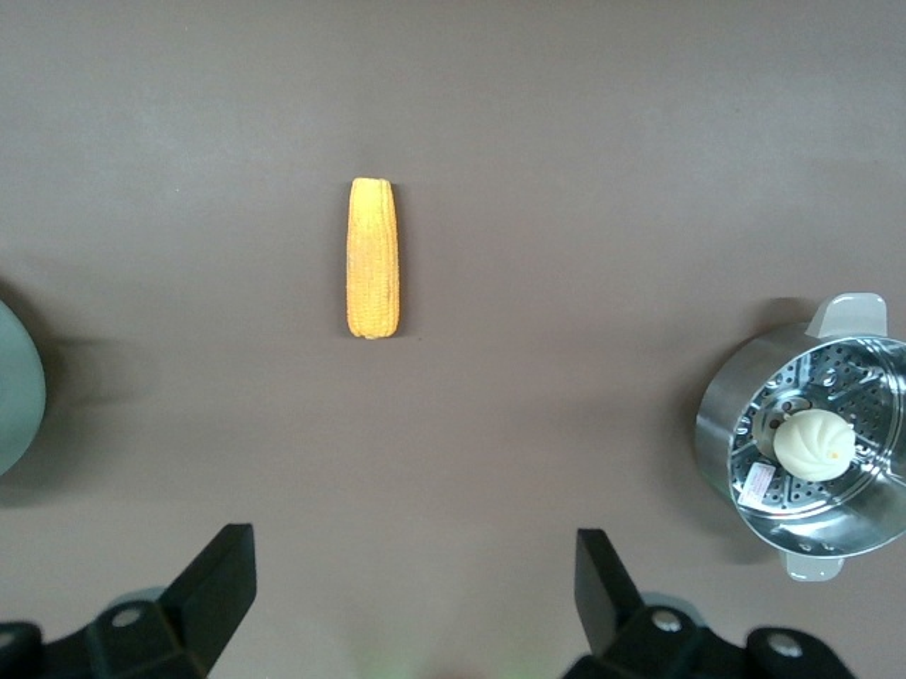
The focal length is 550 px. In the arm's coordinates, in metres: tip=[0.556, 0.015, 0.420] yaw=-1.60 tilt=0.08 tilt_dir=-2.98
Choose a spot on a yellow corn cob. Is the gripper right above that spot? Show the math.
Yellow corn cob: pixel (373, 251)
Going straight down, the gripper lands at: (435, 320)
Error right in the image ≈ -0.058 m
Error up in the image ≈ 0.074 m
Image right, in the arm's axes = (cos(yaw), sin(yaw)) = (cos(-1.60), sin(-1.60)) = (-0.029, -1.000)
Image up, in the arm's axes = (-sin(yaw), cos(yaw)) = (1.000, -0.029)
Move = error right × image right + error up × image up = -0.058 × (-0.029, -1.000) + 0.074 × (1.000, -0.029) = (0.076, 0.056) m
Goal = tip + move = (0.556, 0.015) + (0.076, 0.056) = (0.632, 0.071) m
Distance to move = √(0.076² + 0.056²) = 0.094 m
Lined up (within 0.02 m)? 0.094 ≥ 0.02, so no
